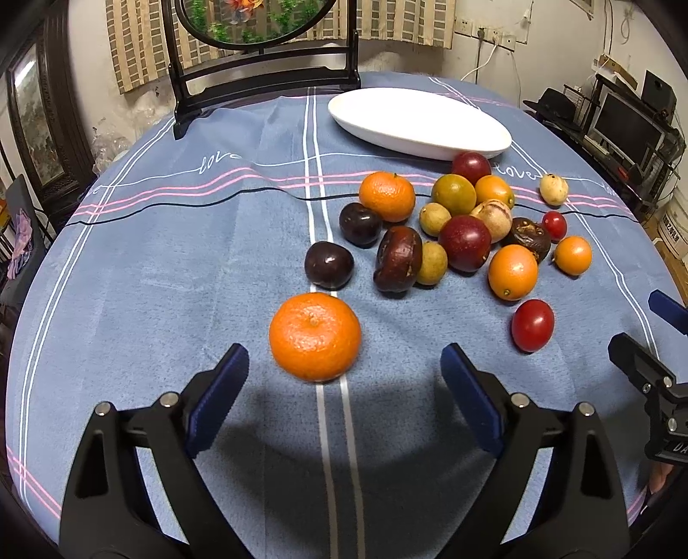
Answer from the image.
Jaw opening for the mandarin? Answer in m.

0.044 metres

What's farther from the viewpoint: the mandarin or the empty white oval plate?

the empty white oval plate

